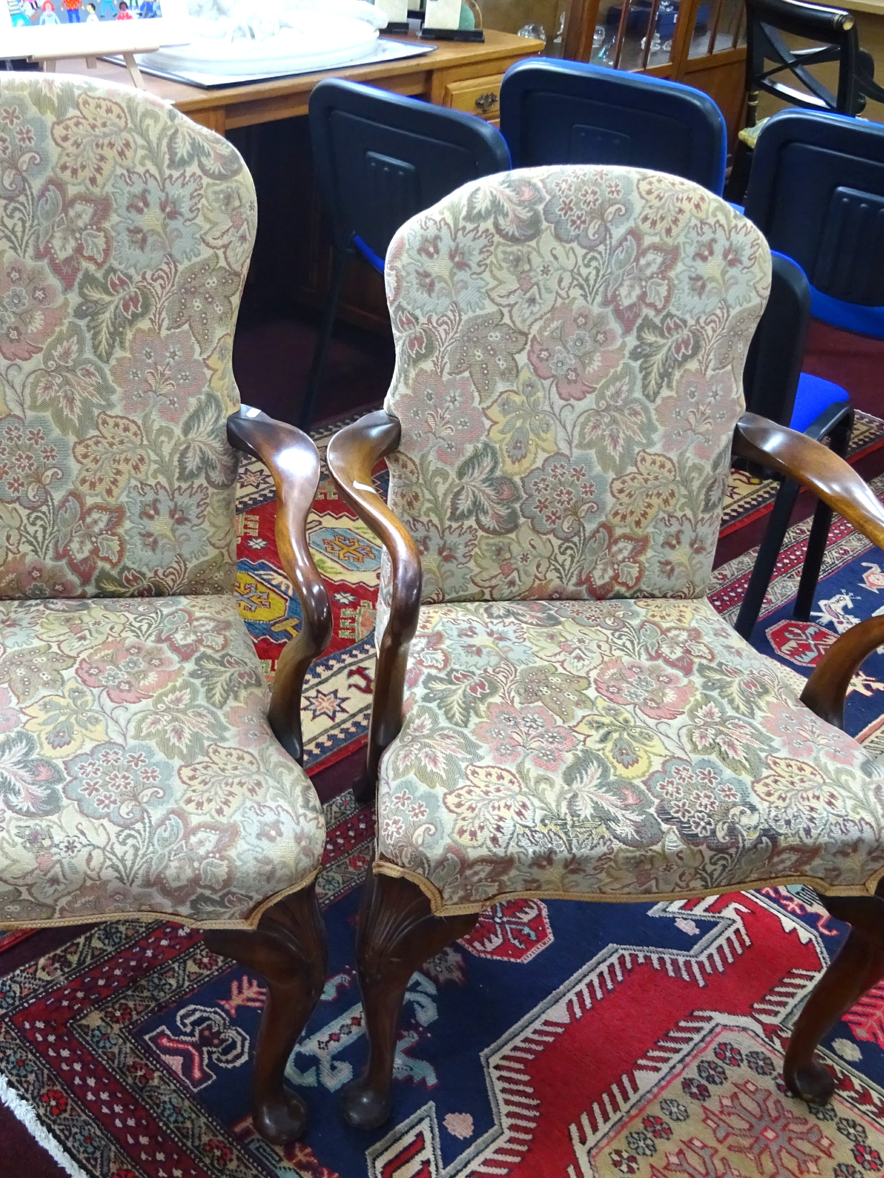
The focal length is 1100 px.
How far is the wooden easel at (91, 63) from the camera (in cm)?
192.9
